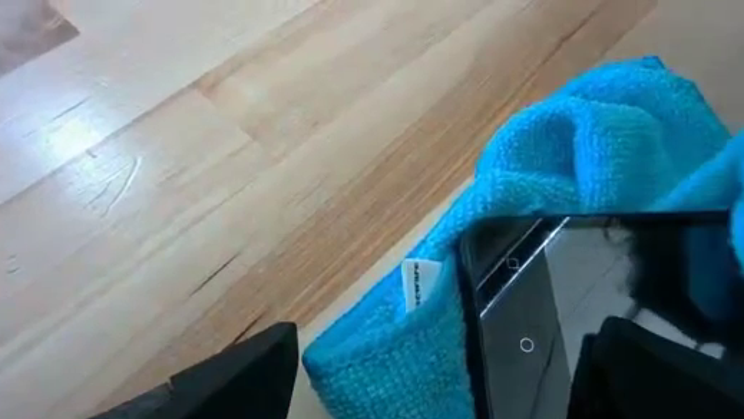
Would the phone @ (551, 269) have to move leftward in the picture to reach its centre?
Options: no | yes
=> yes
If this photo were printed as a transparency, would the cloth @ (604, 149) appear on the left or right when viewed face-up?
Options: right | left
=> right
